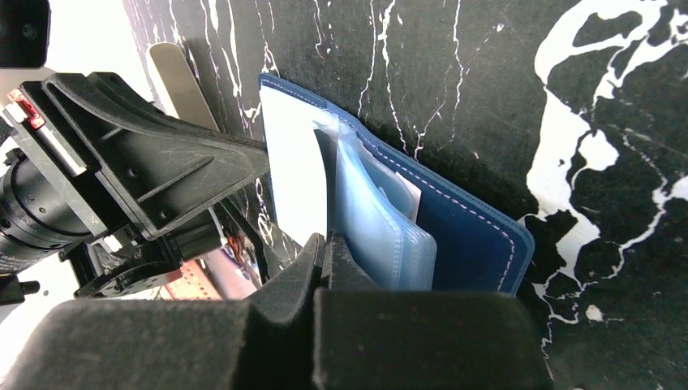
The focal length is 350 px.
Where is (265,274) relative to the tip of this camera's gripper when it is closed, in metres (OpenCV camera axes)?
(-0.076, 0.063, 0.225)

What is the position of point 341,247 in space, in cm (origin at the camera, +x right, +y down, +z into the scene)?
(-0.1, 1.7, 12.0)

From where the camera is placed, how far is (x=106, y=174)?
194 millimetres

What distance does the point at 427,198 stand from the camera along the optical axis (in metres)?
0.118

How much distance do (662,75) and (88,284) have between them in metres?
0.414

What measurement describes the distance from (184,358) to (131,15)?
1.776 feet

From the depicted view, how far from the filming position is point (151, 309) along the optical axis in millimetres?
32

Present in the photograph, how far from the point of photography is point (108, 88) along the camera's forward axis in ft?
0.683

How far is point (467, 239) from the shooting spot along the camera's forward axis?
4.37 inches

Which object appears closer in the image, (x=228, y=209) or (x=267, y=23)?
(x=267, y=23)

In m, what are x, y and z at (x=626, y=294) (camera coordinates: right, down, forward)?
(0.066, 0.023, 0.082)

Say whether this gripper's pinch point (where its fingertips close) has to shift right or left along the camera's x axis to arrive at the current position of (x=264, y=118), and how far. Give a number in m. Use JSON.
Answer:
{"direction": "left", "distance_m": 0.037}

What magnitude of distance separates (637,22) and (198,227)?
1.288ft

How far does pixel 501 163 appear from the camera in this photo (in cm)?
9.6

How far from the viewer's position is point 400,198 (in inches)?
4.92

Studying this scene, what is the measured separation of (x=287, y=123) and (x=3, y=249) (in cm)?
19.7

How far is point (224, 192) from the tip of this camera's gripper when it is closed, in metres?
0.091

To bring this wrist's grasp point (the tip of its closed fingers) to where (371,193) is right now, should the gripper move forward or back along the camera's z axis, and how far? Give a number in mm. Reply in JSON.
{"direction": "back", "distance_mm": 25}

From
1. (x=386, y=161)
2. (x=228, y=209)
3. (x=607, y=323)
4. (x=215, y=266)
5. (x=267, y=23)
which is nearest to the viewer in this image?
(x=607, y=323)

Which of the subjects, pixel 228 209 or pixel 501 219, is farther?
pixel 228 209

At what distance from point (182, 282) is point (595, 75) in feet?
2.759

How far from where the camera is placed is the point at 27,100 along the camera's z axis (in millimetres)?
176

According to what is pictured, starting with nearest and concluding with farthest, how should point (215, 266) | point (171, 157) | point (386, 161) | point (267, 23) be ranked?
point (386, 161), point (267, 23), point (171, 157), point (215, 266)

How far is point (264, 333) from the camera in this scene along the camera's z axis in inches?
1.66

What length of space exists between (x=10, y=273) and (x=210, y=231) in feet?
0.572

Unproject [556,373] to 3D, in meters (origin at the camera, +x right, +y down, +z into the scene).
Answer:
(0.065, 0.054, 0.107)

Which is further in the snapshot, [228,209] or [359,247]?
[228,209]
